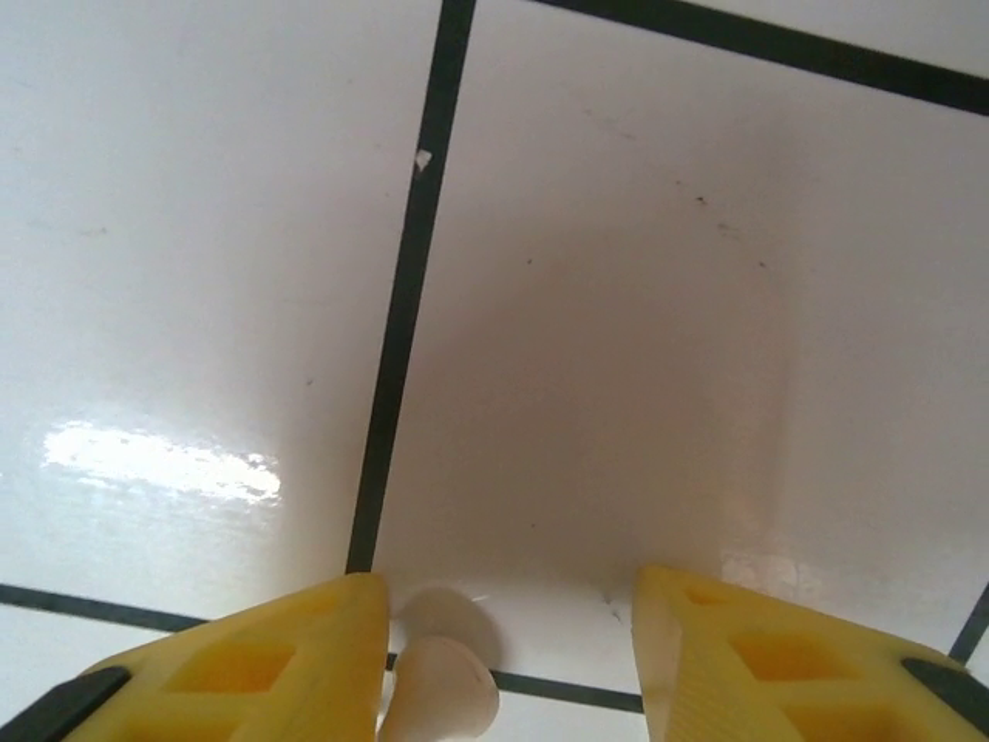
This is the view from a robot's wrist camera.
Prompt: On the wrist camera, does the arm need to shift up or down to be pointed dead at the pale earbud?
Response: Down

